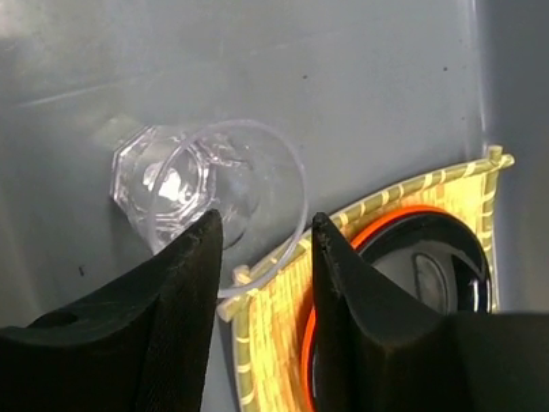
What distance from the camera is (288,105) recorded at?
277 mm

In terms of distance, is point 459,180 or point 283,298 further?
point 459,180

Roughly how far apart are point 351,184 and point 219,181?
8.6cm

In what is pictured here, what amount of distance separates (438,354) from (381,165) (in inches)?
11.62

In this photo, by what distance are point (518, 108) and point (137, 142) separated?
25.2 centimetres

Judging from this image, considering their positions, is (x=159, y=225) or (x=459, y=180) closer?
(x=159, y=225)

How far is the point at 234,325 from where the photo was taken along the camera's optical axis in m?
0.264

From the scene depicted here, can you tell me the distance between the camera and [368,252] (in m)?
0.303

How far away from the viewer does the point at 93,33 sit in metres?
0.217

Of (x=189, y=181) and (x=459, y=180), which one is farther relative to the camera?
(x=459, y=180)

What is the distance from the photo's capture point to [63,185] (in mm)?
224

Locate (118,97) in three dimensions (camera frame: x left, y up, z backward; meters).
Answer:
(0.067, 0.047, -0.228)

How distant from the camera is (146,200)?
244 millimetres

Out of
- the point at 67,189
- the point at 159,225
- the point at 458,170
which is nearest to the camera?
the point at 67,189

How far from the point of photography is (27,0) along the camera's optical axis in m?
0.201

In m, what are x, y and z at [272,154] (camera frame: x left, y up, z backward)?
(0.001, 0.027, -0.277)

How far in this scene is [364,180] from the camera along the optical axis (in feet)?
1.038

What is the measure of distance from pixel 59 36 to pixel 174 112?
0.058 metres

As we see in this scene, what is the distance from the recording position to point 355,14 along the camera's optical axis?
289 mm

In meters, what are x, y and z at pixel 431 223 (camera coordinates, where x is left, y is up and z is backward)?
(-0.096, -0.010, -0.326)

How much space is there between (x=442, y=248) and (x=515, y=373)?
1.045ft

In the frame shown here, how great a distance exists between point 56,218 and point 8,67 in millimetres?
64

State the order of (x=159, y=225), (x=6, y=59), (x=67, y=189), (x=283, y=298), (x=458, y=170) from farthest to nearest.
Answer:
(x=458, y=170) → (x=283, y=298) → (x=159, y=225) → (x=67, y=189) → (x=6, y=59)
